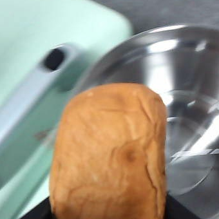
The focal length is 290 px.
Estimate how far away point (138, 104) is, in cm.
10.5
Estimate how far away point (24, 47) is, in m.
0.273
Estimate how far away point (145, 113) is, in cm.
10.4
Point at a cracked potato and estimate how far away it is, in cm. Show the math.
Position in the image: (108, 187)
Opposite edges: (49, 186), (165, 187)
Span in pixels = √((165 - 49)² + (187 - 186)²) = 116 px
Physical span ≈ 4.2 cm
Distance = focal length · physical span / span in pixels = 290 · 4.2 / 116 = 10.5 cm
